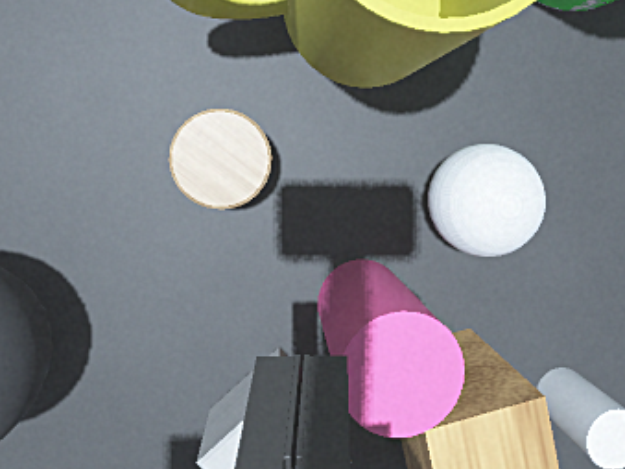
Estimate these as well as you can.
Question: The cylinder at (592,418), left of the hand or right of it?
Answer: right

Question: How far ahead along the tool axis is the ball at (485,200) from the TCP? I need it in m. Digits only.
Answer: 0.060

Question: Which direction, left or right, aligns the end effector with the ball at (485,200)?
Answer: right

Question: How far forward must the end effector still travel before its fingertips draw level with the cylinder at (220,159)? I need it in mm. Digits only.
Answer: 65

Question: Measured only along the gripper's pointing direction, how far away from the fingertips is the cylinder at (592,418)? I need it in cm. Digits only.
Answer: 4.0

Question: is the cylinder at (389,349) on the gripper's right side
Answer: yes

